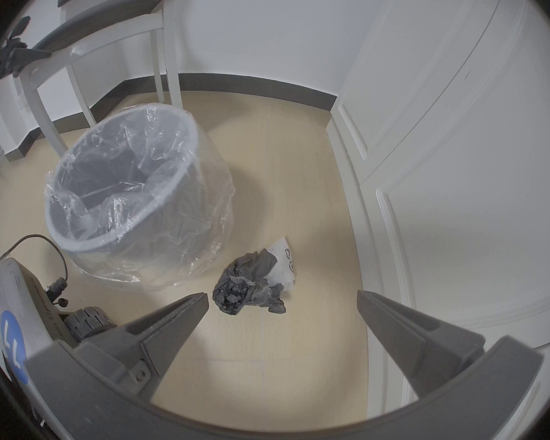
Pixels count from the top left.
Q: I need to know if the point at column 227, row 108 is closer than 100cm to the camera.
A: yes
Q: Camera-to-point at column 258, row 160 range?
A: 49.3cm
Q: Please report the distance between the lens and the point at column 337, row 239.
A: 42.8cm
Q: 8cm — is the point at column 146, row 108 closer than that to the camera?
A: no
